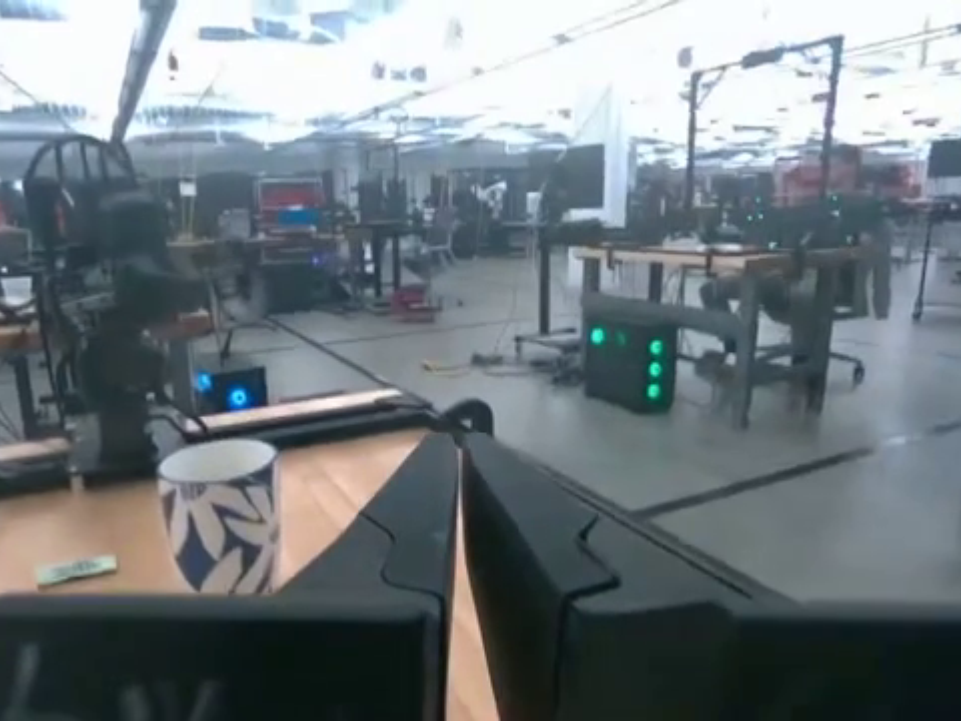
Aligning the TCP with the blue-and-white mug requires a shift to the left.
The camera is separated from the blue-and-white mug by 17.1 inches.
